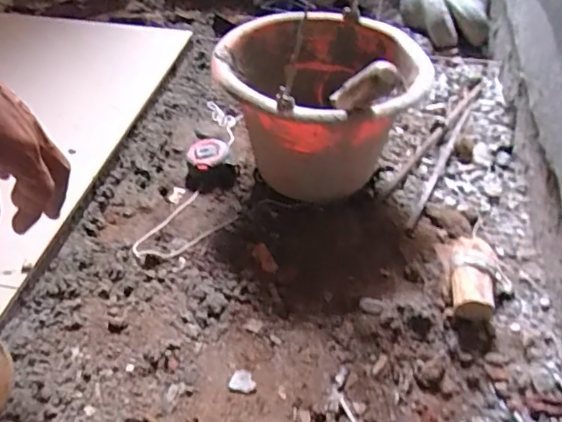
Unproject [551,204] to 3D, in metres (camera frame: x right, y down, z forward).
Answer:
(0.293, -0.007, 0.599)

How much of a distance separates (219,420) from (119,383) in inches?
3.92

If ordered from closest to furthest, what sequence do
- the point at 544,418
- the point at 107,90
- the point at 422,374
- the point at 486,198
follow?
1. the point at 544,418
2. the point at 422,374
3. the point at 486,198
4. the point at 107,90

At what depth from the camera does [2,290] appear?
537mm

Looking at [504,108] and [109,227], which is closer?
[109,227]

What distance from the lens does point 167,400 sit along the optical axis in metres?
0.496

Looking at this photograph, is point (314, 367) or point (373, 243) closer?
point (314, 367)

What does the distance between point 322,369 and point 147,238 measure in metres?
0.255

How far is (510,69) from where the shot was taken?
0.802 meters

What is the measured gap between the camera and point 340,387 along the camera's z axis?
51.1 cm

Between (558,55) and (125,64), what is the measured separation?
706 mm

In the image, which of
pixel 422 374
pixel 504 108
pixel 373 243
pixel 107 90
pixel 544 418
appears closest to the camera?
pixel 544 418

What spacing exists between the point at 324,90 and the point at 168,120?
0.230m

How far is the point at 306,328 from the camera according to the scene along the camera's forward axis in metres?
0.559

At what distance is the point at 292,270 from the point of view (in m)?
0.605

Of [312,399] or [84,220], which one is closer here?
[312,399]

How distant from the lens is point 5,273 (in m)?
0.550

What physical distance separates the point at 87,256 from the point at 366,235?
1.028ft

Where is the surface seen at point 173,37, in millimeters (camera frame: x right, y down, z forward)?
(-185, -296, 946)

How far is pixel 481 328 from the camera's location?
55.5cm

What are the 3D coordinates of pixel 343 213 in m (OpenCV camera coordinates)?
(0.077, 0.003, 0.675)

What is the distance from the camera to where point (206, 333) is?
551 millimetres

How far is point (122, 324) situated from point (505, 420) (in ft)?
1.238
